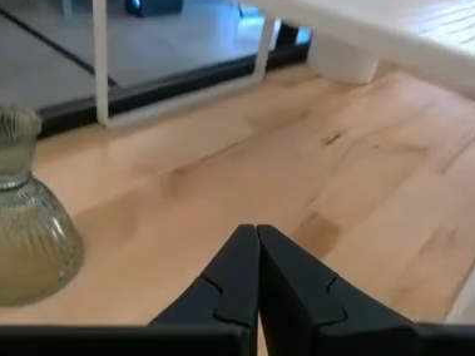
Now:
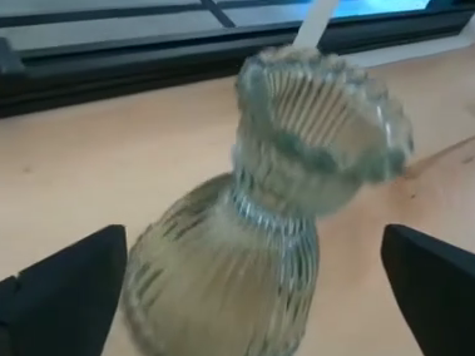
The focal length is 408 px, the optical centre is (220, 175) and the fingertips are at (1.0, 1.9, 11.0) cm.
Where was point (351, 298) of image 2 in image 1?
[125, 242]
